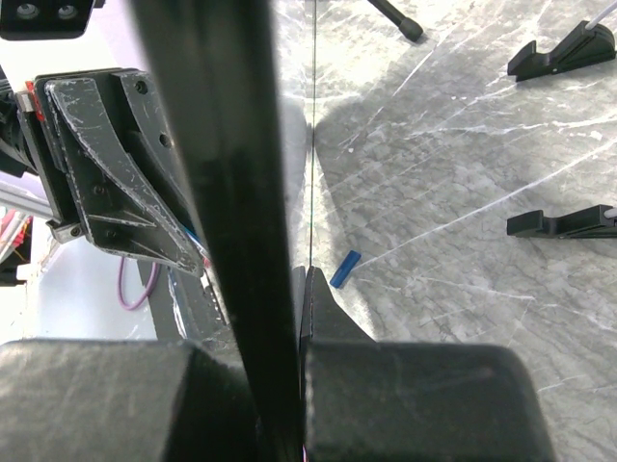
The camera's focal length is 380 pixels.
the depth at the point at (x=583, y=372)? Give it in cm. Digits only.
24.1
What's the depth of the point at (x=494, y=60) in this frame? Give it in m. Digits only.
0.361
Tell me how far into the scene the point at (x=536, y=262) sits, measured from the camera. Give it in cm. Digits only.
28.0
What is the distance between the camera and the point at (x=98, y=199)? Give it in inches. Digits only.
8.8
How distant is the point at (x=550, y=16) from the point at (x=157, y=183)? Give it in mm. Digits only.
368
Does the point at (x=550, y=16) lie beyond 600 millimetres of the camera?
No.
